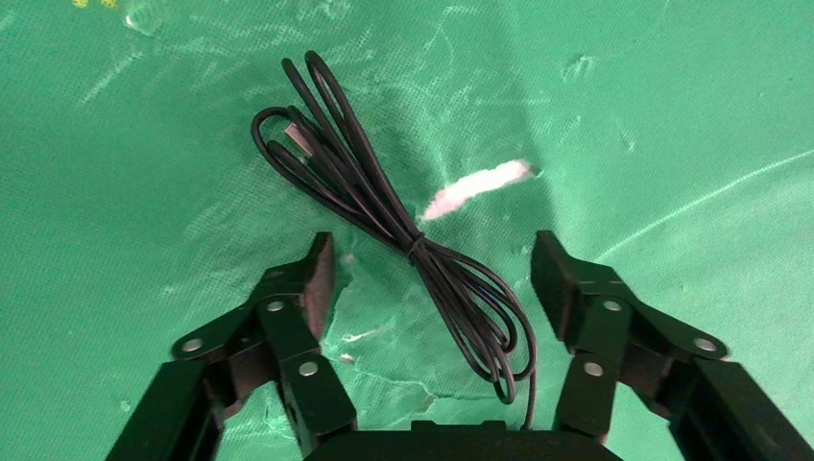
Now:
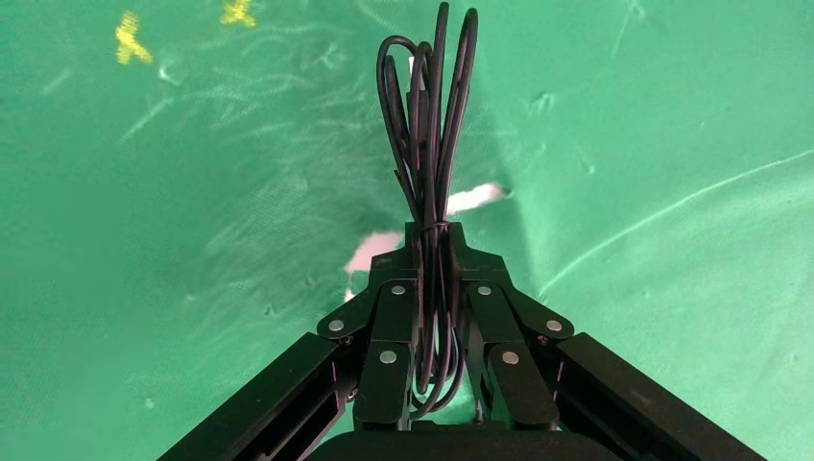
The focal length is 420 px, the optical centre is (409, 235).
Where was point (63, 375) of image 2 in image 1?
[22, 376]
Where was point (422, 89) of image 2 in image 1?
moved
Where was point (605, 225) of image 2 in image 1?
[643, 210]
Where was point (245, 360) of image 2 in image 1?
hidden
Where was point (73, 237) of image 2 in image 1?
[27, 217]
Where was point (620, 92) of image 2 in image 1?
[669, 56]
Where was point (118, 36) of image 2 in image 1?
out of view
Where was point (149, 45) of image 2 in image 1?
out of view
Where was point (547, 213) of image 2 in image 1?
[580, 196]
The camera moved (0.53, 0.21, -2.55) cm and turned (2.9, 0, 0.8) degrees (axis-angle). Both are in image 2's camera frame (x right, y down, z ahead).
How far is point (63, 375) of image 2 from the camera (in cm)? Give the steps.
Same point in image 1: (22, 376)
Lens distortion: small
Without the rotation = (22, 376) rotated by (-2.9, 0, -0.8) degrees = (17, 406)
Parallax in x = 17 - 63 = -46 px
Pixels from centre = 17 - 409 = -392 px
Depth = (focal length * move right - pixels from centre * move ahead) / parallax = (420 * 0.53 - (-392) * (-2.55)) / (-46) = (222.6 - 999.6) / (-46) = -777 / (-46) = 16.9 cm
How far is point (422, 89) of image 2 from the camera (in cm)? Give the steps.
Same point in image 1: it moved, so can't triangulate
Depth: about 15.4 cm
